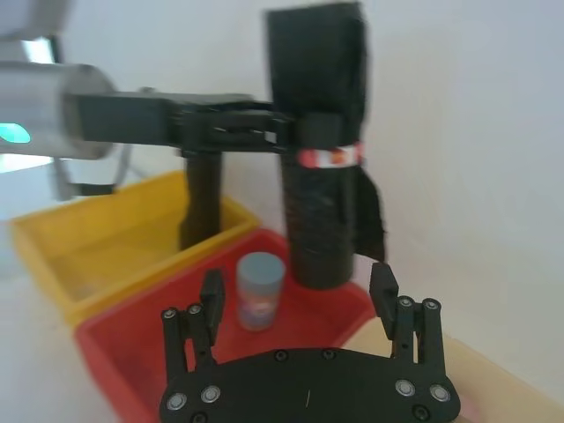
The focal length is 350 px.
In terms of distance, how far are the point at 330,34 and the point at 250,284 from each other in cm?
25.6

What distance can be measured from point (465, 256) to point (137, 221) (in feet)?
1.38

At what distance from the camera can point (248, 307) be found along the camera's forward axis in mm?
370

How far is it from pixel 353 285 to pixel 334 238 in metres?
0.20

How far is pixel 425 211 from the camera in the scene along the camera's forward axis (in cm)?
31.1

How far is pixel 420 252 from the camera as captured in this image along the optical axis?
329 mm

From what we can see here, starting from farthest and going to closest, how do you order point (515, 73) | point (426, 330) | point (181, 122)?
point (515, 73) > point (181, 122) > point (426, 330)

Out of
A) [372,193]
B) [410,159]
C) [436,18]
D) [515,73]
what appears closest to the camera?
[372,193]

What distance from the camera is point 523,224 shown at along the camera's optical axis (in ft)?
0.85

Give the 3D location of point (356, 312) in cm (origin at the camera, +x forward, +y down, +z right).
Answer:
(37.6, 11.0, 7.9)

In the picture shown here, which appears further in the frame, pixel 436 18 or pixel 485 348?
pixel 485 348

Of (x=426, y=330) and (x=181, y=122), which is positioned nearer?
(x=426, y=330)

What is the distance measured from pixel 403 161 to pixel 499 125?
3.15 inches

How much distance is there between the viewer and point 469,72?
250 millimetres

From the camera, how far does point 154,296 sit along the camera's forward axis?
34.1 centimetres

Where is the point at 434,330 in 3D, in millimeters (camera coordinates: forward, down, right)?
(138, 48, 61)

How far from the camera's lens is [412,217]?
0.32 m

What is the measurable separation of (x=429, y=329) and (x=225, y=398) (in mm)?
85

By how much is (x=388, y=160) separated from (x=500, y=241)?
11.3 cm

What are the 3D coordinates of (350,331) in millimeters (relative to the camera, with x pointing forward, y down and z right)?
(333, 116, 64)

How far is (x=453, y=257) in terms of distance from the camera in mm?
307

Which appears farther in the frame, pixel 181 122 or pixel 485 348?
pixel 485 348

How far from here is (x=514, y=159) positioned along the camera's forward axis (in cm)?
24.9
